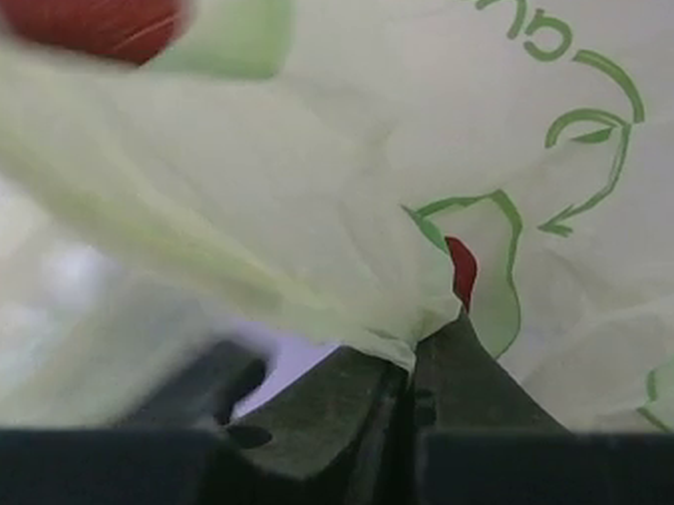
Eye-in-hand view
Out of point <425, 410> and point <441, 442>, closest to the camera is point <441, 442>.
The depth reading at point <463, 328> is 4.4 in.
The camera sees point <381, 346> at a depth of 4.1 in.
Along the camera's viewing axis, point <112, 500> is 1.4 in out.
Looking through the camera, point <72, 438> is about 1.5 in away.
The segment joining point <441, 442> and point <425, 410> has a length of 1.9 in.
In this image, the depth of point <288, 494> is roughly 1.8 in.
